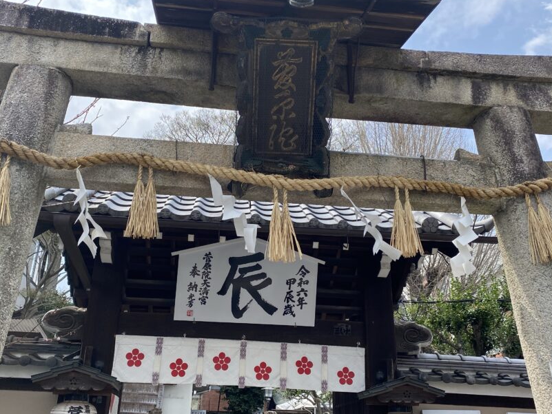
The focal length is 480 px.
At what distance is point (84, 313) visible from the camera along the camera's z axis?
6.30 meters

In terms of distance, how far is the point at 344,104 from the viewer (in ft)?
13.6

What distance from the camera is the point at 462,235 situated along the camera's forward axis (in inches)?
149

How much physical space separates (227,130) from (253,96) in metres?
12.7

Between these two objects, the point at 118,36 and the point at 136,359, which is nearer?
the point at 118,36

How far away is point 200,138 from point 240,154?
42.5 ft

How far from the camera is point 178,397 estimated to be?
53.8 feet

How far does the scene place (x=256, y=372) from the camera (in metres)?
5.94

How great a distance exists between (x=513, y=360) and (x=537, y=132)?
14.5ft

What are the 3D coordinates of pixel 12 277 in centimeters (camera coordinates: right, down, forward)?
(-173, 46, 309)

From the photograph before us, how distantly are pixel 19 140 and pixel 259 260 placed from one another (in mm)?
3419

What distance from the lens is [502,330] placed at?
38.0 ft

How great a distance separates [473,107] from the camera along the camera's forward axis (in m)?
4.17

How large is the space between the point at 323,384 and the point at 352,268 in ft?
5.22

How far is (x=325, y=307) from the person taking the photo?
6581 millimetres

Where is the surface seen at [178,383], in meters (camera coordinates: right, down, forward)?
(-1.20, 2.15, 5.78)

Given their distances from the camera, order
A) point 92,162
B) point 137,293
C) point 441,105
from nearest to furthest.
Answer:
1. point 92,162
2. point 441,105
3. point 137,293

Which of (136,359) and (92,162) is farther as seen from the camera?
(136,359)

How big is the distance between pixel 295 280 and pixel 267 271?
39 centimetres

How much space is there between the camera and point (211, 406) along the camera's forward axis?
95.0 feet

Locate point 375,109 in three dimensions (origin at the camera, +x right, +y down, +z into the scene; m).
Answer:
(0.88, -0.86, 4.24)

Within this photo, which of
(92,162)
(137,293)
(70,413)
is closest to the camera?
(92,162)

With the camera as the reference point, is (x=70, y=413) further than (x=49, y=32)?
Yes
